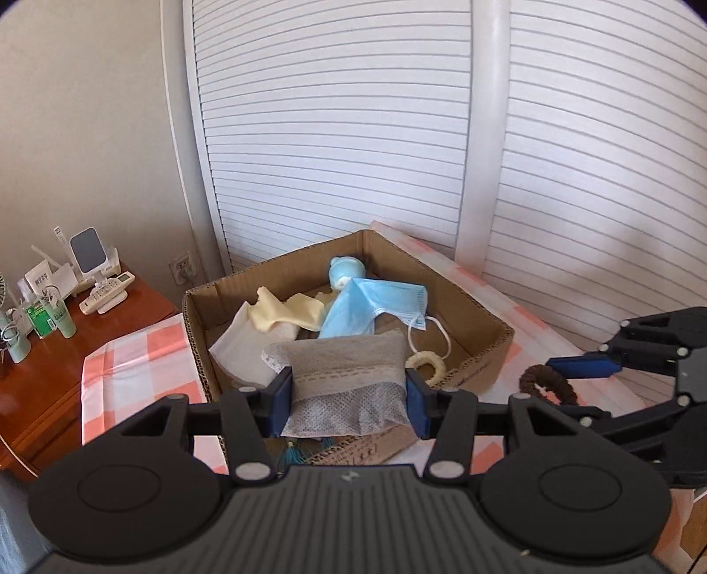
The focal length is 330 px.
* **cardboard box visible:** Yes
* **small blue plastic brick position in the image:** Not in this picture
